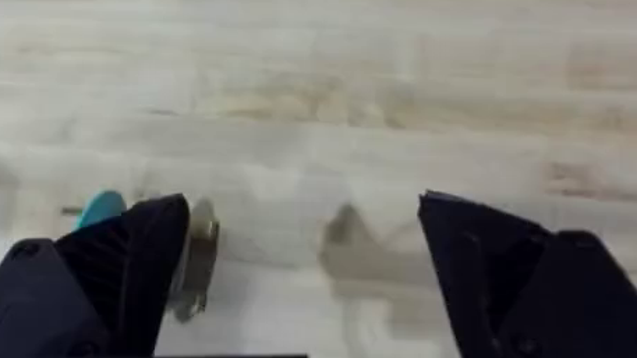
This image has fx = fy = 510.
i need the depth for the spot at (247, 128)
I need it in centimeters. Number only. 47.6
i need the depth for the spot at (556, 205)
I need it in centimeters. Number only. 42.6
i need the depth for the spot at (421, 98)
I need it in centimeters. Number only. 45.4
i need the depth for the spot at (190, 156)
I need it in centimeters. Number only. 48.1
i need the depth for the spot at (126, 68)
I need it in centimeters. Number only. 50.4
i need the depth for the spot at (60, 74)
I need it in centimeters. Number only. 51.5
